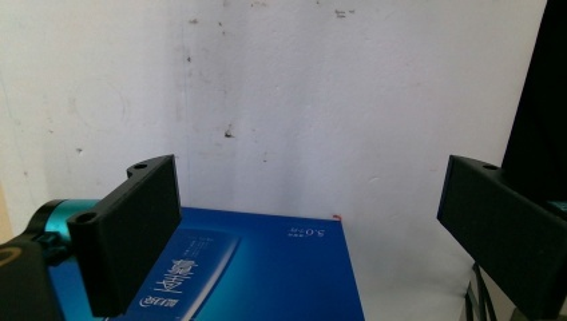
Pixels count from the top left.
How far does the blue box at (268,274) sit from the spot at (363,150)?
[a] 22.4 cm
[b] 5.6 cm
[c] 8.9 cm
[d] 14.1 cm
-> d
the depth at the blue box at (268,274)?
[a] 13.2 cm
[b] 33.5 cm
[c] 8.3 cm
[d] 21.0 cm
-> d
Roughly how far is the spot at (249,92) from the spot at (207,213) in the actual scene?
[a] 3.5 cm
[b] 6.6 cm
[c] 24.2 cm
[d] 12.7 cm
-> d
Compute the depth of the spot at (274,246) in camera coordinates.
[a] 12.0 cm
[b] 24.4 cm
-> b
How much distance separates the camera from the spot at (441,308)?
[a] 67.2 cm
[b] 301.9 cm
[c] 142.4 cm
[d] 31.7 cm
-> d
What distance is the spot at (207,213) from the camera at?
[a] 15.4 cm
[b] 8.1 cm
[c] 29.3 cm
[d] 4.3 cm
-> c
dist the spot at (441,308) to the spot at (274,246)?
[a] 214.6 cm
[b] 46.4 cm
[c] 21.6 cm
[d] 99.8 cm
-> c
The spot at (249,92) or the spot at (205,254), farther from camera?
[a] the spot at (205,254)
[b] the spot at (249,92)
-> b
